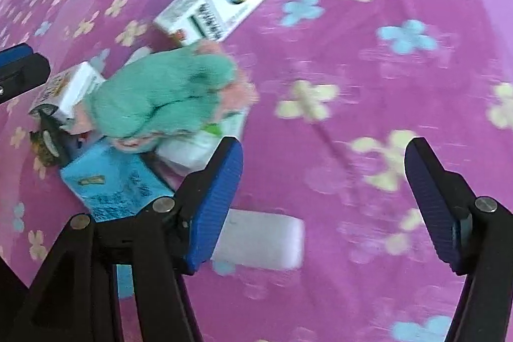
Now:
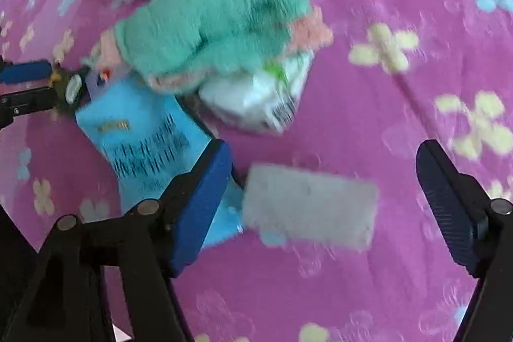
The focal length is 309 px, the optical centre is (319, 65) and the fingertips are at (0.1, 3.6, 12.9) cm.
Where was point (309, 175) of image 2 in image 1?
[247, 213]
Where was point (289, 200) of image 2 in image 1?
[235, 234]
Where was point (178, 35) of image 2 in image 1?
[133, 105]
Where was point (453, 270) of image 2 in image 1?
[383, 290]
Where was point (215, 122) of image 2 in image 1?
[170, 174]
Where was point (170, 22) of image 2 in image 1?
[127, 94]
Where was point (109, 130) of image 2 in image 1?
[88, 184]
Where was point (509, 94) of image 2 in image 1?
[425, 128]
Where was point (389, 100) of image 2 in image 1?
[310, 146]
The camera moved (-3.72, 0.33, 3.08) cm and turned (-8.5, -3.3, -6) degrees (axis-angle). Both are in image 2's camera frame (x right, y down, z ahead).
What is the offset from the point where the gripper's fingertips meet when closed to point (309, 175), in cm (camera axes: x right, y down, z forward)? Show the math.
In image 1: (247, 213)
Lens distortion: too large to triangulate
Depth ≈ 11.9 cm
Right of the camera ≈ -0.4 cm
Down from the camera ≈ 4.4 cm
From the fingertips = (right, down, depth) − fingertips = (-0.4, 4.4, 11.9) − (0.1, 3.6, 12.9) = (-0.5, 0.8, -1.0) cm
Is that point where the fingertips would close? yes
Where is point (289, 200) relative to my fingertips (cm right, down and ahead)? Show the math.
In image 1: (235, 234)
Lens distortion: too large to triangulate
Depth ≈ 11.6 cm
Right of the camera ≈ -1.2 cm
Down from the camera ≈ 5.5 cm
From the fingertips = (right, down, depth) − fingertips = (-1.2, 5.5, 11.6) − (0.1, 3.6, 12.9) = (-1.3, 1.9, -1.3) cm
Is that point where the fingertips would close? maybe
